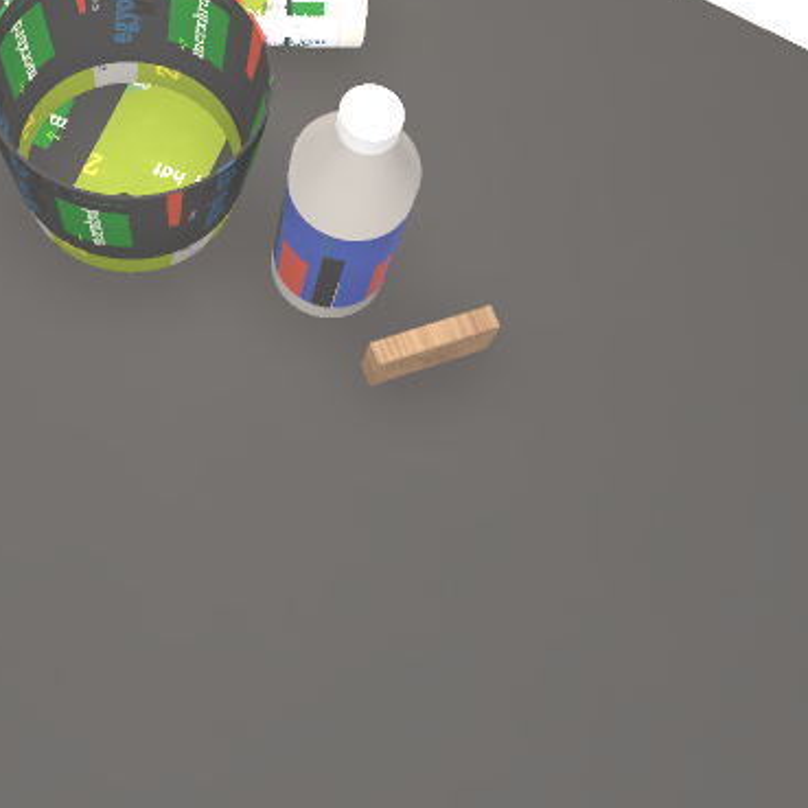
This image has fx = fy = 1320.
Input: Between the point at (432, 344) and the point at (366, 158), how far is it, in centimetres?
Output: 13.5 centimetres
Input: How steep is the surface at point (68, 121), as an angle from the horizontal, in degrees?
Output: 0°
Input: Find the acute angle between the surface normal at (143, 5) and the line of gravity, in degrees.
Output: 84°
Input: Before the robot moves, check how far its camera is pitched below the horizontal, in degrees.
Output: 69°
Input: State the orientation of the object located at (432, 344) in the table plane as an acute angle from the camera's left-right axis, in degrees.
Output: 22°
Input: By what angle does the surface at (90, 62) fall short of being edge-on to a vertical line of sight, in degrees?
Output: 8°
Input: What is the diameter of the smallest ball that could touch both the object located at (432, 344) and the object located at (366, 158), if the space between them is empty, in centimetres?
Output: 3.0 centimetres
